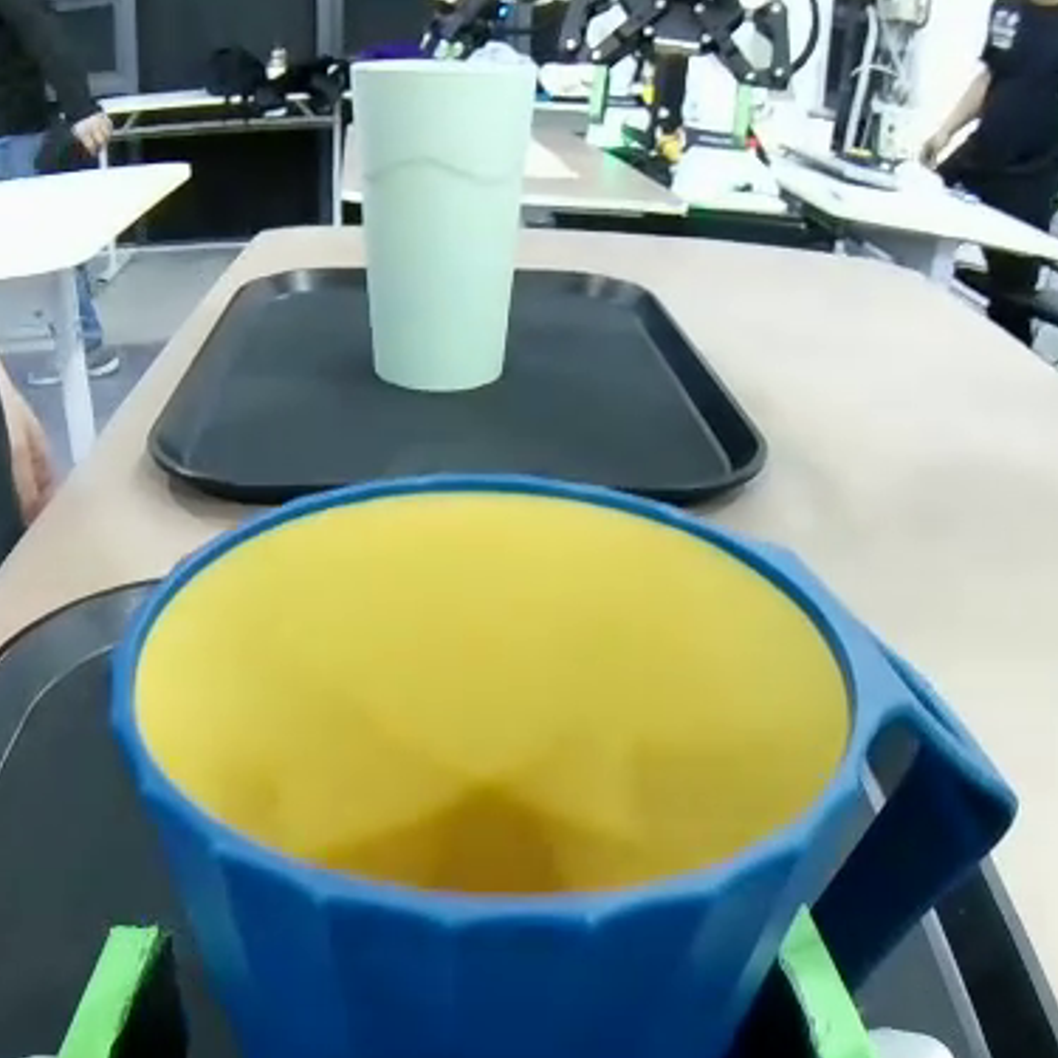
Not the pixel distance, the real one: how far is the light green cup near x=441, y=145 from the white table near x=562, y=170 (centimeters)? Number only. 160.8
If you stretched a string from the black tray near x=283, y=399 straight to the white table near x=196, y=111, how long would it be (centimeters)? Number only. 407.1
